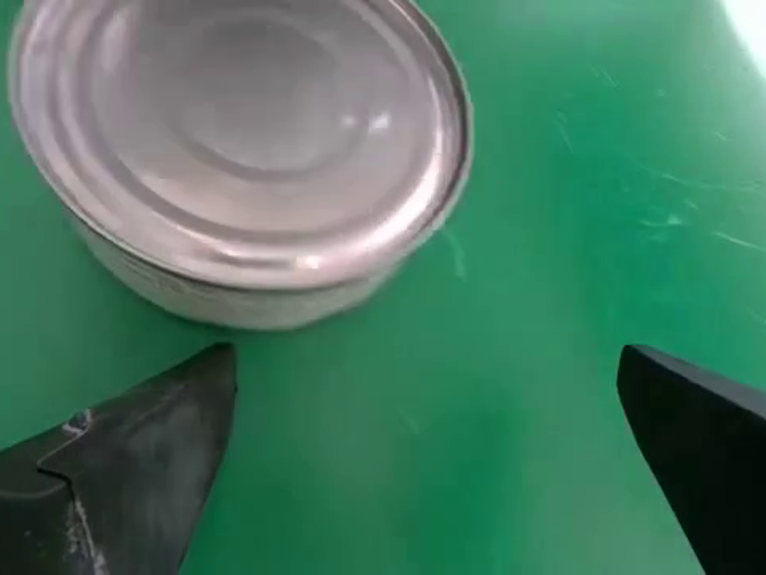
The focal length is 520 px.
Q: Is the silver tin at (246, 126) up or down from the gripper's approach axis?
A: up
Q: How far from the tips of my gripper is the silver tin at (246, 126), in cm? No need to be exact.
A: 6 centimetres
